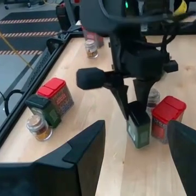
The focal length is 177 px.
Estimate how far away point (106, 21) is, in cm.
21.9
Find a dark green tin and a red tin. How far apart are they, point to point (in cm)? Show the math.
Dark green tin: at (43, 109), depth ≈ 39.3 cm
Red tin: at (56, 94), depth ≈ 42.6 cm
Gap in the image plane ≈ 3.9 cm
Depth gap = 42.6 - 39.3 = 3.3 cm
Straight-line distance = sqrt(gap in the image plane^2 + depth gap^2) = sqrt(3.9^2 + 3.3^2) = 5.1 cm
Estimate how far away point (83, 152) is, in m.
0.066
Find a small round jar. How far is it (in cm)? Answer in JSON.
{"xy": [37, 126], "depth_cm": 39.0}
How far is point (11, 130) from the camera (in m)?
0.452
